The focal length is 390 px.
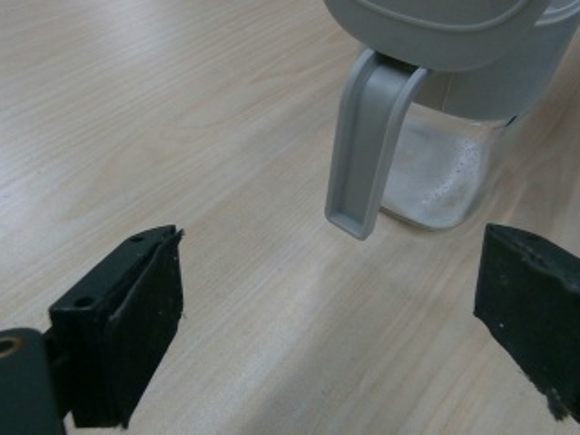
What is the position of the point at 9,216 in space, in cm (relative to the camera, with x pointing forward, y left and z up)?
(20.8, 14.7, 0.0)

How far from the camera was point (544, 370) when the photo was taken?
7.4 centimetres

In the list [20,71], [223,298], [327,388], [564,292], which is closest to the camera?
[564,292]

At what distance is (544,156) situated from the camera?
23.5 cm

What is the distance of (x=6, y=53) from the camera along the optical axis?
323mm

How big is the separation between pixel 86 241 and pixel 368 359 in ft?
0.48

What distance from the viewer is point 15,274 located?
185 millimetres

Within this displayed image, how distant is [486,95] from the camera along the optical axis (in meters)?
0.13

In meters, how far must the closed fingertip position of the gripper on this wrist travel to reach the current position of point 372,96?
0.05

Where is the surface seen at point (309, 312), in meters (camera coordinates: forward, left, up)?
(0.171, -0.008, -0.041)

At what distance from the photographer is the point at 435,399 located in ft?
0.48

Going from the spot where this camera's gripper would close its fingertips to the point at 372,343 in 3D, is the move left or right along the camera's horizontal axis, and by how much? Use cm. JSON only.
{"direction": "right", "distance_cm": 2.2}

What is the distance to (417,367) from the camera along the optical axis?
0.507 feet

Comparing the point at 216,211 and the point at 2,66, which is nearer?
the point at 216,211

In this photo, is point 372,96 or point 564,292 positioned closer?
point 564,292

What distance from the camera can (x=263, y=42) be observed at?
33.2cm

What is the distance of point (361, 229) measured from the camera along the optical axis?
16.0 centimetres

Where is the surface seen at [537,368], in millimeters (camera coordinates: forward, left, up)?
(76, -49, -30)

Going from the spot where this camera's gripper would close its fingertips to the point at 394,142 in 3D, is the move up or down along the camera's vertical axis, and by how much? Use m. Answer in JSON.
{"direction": "up", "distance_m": 0.033}

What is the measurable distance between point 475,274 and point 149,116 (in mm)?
220

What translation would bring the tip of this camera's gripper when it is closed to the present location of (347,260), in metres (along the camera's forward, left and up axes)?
(0.075, -0.015, -0.013)

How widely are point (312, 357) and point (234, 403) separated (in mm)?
34

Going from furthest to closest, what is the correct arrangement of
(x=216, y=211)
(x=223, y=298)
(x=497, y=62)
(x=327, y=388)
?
(x=216, y=211) → (x=223, y=298) → (x=327, y=388) → (x=497, y=62)

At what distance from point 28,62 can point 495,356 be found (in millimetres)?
375

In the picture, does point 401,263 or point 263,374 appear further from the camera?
point 401,263

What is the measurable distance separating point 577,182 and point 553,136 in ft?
0.14

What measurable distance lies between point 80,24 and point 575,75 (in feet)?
1.38
